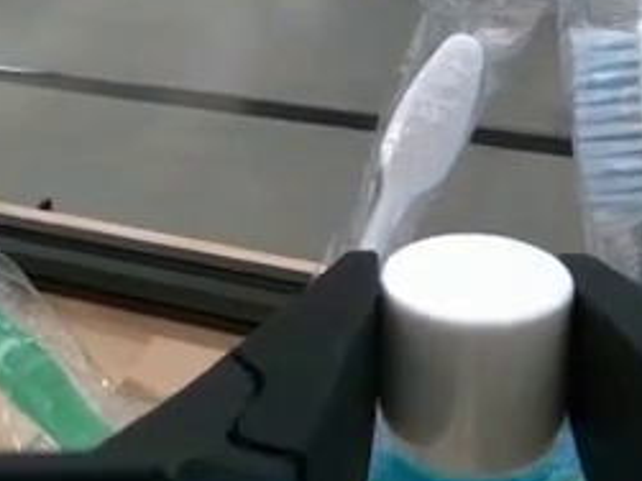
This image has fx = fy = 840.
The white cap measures 2 cm across.
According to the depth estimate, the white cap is 9 cm from the camera.
